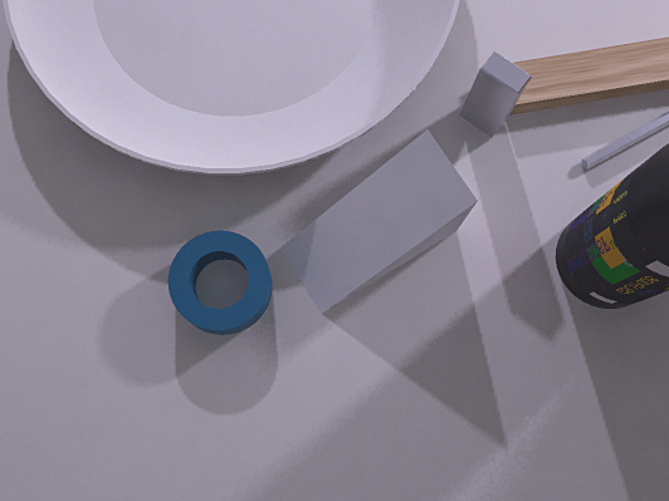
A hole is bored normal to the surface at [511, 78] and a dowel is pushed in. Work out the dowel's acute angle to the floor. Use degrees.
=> Around 89 degrees.
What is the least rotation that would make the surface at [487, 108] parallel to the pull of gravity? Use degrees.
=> Around 0 degrees.
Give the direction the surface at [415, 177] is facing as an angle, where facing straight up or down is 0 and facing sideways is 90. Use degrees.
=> Around 30 degrees.
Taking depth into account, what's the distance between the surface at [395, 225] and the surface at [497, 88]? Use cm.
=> Around 8.8 centimeters.
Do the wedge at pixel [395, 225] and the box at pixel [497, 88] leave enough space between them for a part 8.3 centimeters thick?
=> No.
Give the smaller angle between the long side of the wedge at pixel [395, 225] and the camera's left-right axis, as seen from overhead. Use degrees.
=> Around 32 degrees.
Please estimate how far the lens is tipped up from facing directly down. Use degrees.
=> Around 15 degrees.
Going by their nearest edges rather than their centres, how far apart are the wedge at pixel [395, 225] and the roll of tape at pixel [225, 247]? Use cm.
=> Around 1.1 centimeters.
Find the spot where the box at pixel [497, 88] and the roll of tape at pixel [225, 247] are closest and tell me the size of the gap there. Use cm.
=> Around 14.4 centimeters.
